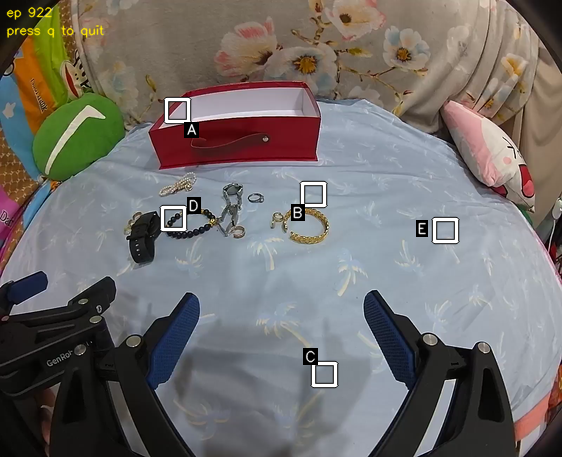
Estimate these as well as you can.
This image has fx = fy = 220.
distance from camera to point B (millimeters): 321
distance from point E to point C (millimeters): 288
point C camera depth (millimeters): 157
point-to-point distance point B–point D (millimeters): 207
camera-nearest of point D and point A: point D
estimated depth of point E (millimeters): 279
